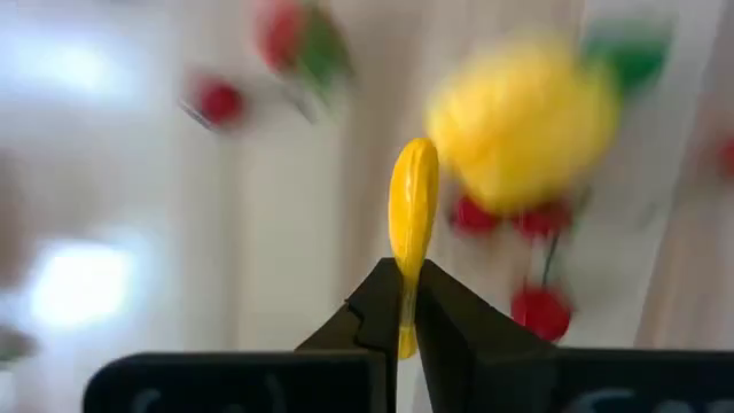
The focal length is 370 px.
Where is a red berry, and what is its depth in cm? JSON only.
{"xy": [541, 223], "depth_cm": 13.6}
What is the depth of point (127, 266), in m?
0.20
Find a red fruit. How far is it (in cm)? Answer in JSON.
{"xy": [541, 310], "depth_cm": 15.3}
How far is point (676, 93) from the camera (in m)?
0.13
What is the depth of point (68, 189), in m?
0.20
